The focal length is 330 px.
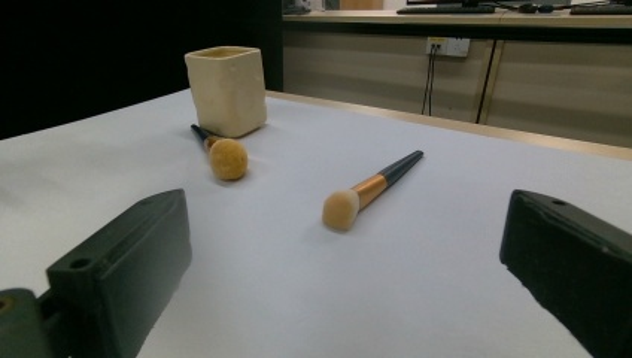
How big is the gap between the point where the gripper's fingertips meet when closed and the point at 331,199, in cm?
15.9

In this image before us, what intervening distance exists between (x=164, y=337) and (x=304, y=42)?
1.695 m

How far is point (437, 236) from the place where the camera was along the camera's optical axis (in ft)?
0.854

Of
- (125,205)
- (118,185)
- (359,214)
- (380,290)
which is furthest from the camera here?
(118,185)

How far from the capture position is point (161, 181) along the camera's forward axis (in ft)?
1.159

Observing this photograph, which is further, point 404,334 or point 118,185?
point 118,185

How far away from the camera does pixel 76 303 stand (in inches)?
2.16

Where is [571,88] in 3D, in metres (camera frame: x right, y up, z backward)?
(0.981, 0.343, -1.230)

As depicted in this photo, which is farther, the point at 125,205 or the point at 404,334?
the point at 125,205

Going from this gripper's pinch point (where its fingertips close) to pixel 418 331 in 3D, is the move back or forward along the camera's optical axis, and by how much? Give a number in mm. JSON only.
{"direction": "forward", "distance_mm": 76}

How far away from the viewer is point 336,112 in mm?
530

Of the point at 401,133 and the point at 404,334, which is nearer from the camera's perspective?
the point at 404,334

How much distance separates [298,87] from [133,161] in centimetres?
151.0

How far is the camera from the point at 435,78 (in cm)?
144.1

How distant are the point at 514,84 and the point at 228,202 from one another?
140.6 cm

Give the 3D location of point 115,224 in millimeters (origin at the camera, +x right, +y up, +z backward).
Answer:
(-43, -10, -69)

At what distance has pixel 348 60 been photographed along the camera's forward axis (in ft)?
5.273

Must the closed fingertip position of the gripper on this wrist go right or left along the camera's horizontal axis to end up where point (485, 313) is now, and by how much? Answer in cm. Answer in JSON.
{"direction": "right", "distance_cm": 9.5}

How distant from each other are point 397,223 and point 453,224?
47 millimetres

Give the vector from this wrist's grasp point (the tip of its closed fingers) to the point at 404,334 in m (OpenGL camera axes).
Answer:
(0.043, -0.084, -0.075)

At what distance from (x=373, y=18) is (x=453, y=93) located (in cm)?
49.0

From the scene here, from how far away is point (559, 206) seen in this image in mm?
73

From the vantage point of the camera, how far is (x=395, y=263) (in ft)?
0.778

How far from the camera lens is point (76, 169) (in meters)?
0.383

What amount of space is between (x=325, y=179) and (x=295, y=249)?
0.110 metres

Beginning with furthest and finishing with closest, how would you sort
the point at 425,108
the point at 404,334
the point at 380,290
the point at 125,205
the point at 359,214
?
the point at 425,108
the point at 125,205
the point at 359,214
the point at 380,290
the point at 404,334

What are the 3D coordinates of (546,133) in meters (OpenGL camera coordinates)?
(0.960, 0.186, -1.337)
